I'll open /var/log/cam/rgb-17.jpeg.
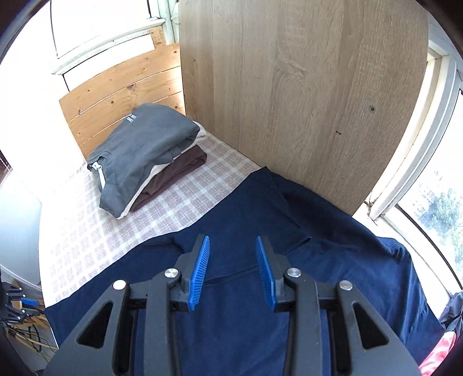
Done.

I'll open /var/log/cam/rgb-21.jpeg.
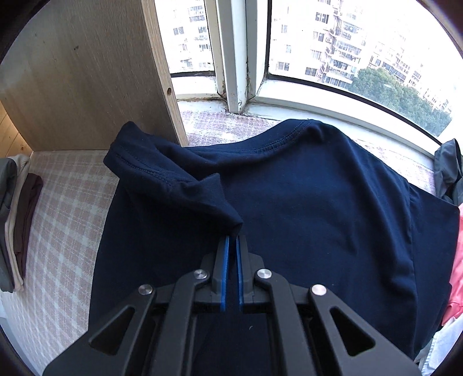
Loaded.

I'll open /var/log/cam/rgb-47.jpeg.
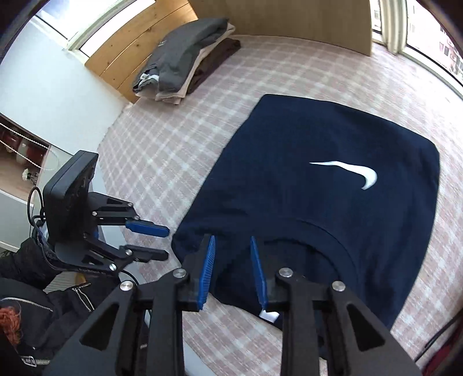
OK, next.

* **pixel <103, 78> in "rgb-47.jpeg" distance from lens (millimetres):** 356
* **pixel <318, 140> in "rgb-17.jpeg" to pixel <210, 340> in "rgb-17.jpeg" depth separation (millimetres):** 75
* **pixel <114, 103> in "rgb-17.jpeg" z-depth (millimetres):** 399
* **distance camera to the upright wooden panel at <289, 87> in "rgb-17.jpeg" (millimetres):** 217
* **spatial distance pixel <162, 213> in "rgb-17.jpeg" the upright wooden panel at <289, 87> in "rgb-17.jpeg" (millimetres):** 293
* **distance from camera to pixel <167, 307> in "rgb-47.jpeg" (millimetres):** 55
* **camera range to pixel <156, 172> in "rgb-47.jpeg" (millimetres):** 242
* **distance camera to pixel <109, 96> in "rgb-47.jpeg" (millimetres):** 441
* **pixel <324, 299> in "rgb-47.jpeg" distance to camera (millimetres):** 61
